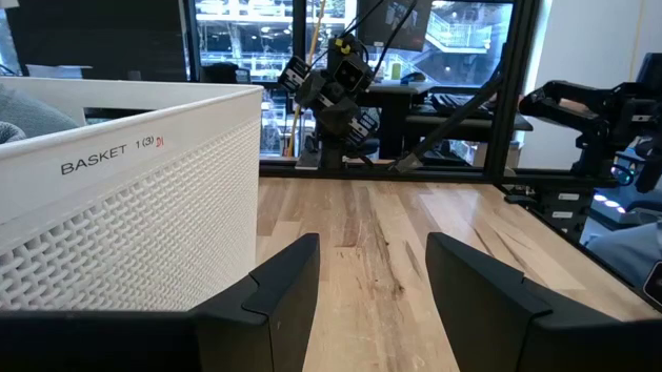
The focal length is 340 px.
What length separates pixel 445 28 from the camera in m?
2.863

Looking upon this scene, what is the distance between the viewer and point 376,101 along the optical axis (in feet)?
3.528

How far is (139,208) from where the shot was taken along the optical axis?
0.135 m

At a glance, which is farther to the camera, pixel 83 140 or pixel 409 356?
pixel 409 356

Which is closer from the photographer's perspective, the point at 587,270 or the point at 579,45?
the point at 587,270

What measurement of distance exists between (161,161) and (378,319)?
0.874 feet

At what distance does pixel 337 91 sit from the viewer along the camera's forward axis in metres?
0.565

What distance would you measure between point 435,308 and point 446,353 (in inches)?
2.29

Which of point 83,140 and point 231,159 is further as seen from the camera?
point 231,159

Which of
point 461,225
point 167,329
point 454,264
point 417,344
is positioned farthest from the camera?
point 461,225

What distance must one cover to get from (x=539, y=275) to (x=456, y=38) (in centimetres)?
293.5

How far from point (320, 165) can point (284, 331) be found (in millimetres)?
703

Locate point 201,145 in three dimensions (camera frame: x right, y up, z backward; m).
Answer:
(-0.068, 0.021, -0.179)

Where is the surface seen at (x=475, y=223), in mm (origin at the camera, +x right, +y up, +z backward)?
(232, -60, -543)

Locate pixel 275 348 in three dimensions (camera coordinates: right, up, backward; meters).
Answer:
(-0.010, -0.030, -0.063)

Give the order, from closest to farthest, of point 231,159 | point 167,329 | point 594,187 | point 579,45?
1. point 167,329
2. point 231,159
3. point 594,187
4. point 579,45

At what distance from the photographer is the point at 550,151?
340.1 cm

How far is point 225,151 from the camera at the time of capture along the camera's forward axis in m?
0.211

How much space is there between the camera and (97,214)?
114 mm

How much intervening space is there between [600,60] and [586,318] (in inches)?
144.29

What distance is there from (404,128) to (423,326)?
31.81 inches

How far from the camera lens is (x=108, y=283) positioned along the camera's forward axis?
123 mm

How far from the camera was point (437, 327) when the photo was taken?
32.7cm
